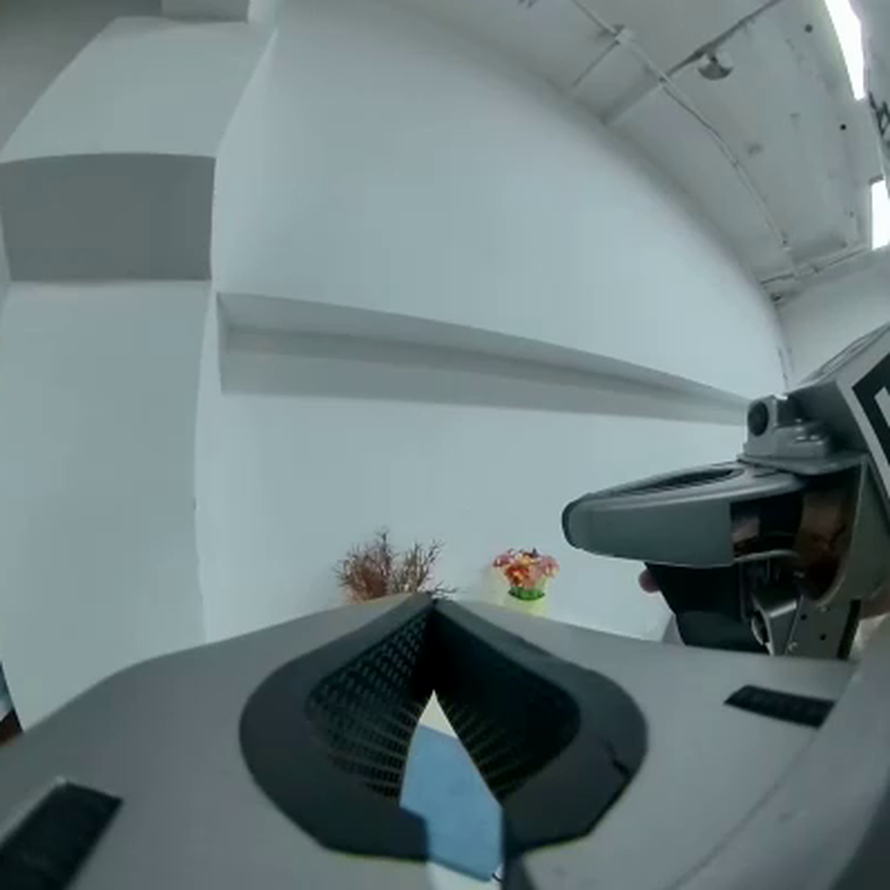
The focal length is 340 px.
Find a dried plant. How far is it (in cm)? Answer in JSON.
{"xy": [373, 569], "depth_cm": 64.0}
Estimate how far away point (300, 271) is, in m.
0.57
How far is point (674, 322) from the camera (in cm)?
132.2
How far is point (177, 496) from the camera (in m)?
0.42
